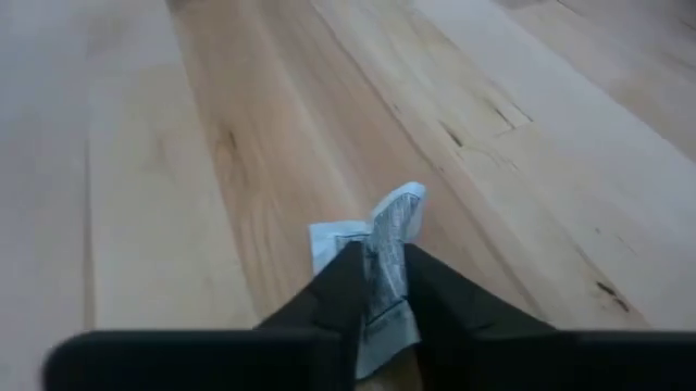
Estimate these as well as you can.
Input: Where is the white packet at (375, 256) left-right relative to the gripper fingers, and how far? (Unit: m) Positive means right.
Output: -0.003
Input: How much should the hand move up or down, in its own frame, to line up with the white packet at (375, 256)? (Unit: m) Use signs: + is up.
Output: 0.007
